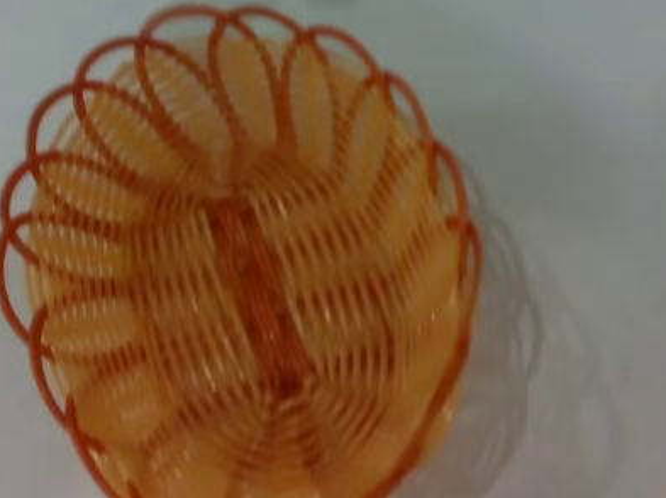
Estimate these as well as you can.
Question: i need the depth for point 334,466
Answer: 27.9 centimetres or so.

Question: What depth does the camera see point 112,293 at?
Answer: The camera is 31.5 centimetres from point 112,293.

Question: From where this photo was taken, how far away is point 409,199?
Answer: 30.9 centimetres or so.

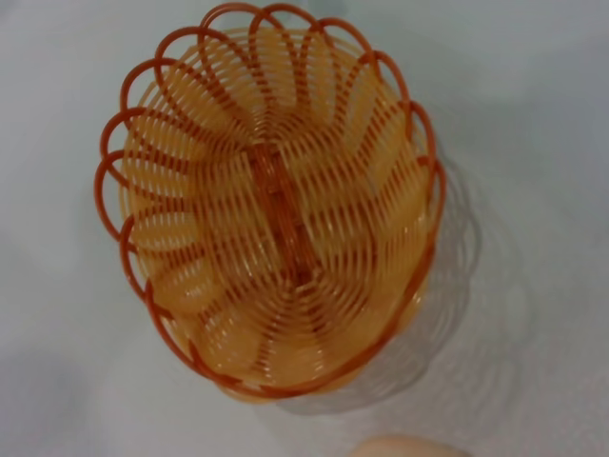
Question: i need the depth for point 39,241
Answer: 30.9 centimetres or so.

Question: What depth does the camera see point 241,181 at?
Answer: The camera is 26.7 centimetres from point 241,181.

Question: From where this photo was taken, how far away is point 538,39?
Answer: 31.0 centimetres or so.

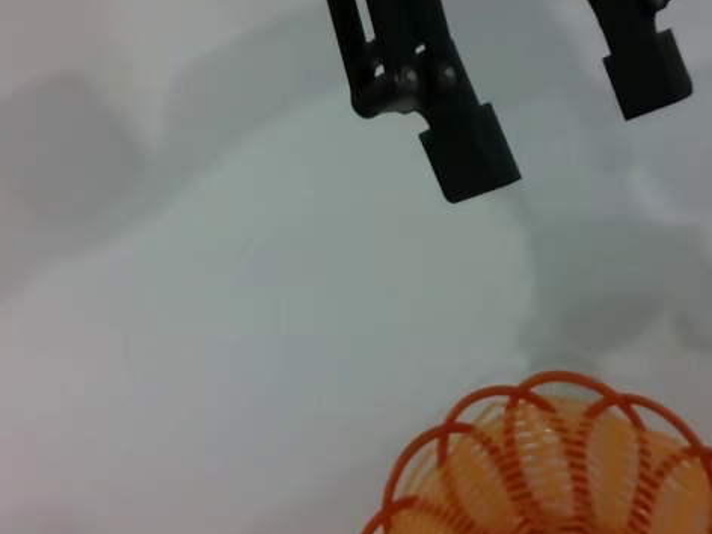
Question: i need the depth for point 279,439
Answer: 35.0 centimetres or so.

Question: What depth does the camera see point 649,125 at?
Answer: The camera is 42.6 centimetres from point 649,125.

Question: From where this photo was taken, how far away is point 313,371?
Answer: 36.5 centimetres or so.

